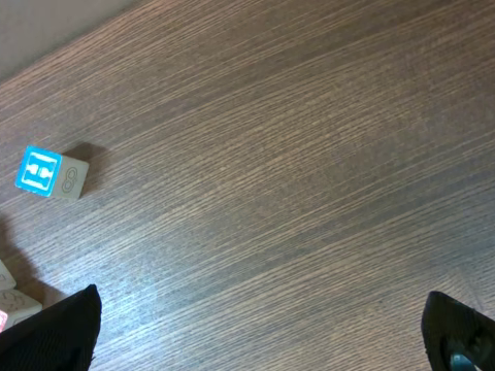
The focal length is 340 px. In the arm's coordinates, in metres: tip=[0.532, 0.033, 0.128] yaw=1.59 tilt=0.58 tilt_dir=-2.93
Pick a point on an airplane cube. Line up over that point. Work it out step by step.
Airplane cube: pixel (0, 309)
Where the gripper would land: (287, 264)
Gap right in the picture ≈ -0.192 m
Gap up in the picture ≈ -0.032 m
Picture right, in the arm's axes = (cos(yaw), sin(yaw)) = (cos(1.59), sin(1.59)) = (-0.019, 1.000)
Picture up, in the arm's axes = (-sin(yaw), cos(yaw)) = (-1.000, -0.019)
Move = gap right × picture right + gap up × picture up = -0.192 × (-0.019, 1.000) + (-0.032) × (-1.000, -0.019) = (0.036, -0.191) m
New position = tip + move = (0.532, 0.033) + (0.036, -0.191) = (0.568, -0.158) m
Length of the move = √(0.036² + (-0.191)²) = 0.194 m
Lined up before the move (within 0.02 m)? 0.194 ≥ 0.02, so no
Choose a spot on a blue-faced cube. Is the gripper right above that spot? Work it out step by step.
Blue-faced cube: pixel (51, 176)
Where the gripper would land: (287, 264)
Gap right in the picture ≈ -0.160 m
Gap up in the picture ≈ 0.057 m
Picture right, in the arm's axes = (cos(yaw), sin(yaw)) = (cos(1.59), sin(1.59)) = (-0.019, 1.000)
Picture up, in the arm's axes = (-sin(yaw), cos(yaw)) = (-1.000, -0.019)
Move = gap right × picture right + gap up × picture up = -0.160 × (-0.019, 1.000) + 0.057 × (-1.000, -0.019) = (-0.054, -0.161) m
New position = tip + move = (0.532, 0.033) + (-0.054, -0.161) = (0.478, -0.128) m
Length of the move = √((-0.054)² + (-0.161)²) = 0.170 m
Lined up (within 0.02 m)? 0.170 ≥ 0.02, so no
